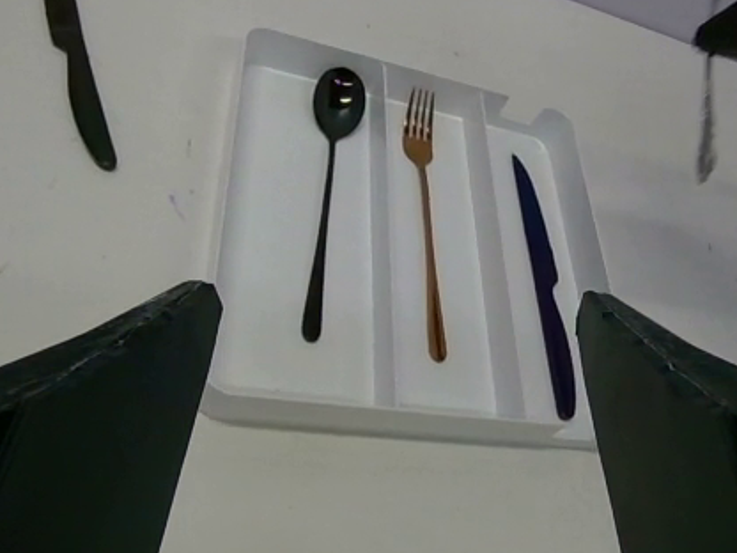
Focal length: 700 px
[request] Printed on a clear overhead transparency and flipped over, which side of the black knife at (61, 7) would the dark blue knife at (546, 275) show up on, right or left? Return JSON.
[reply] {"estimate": "left"}
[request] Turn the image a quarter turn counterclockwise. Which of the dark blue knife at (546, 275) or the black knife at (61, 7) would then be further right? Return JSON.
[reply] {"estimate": "the dark blue knife"}
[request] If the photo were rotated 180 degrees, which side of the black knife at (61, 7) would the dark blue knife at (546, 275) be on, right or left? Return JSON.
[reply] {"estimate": "left"}
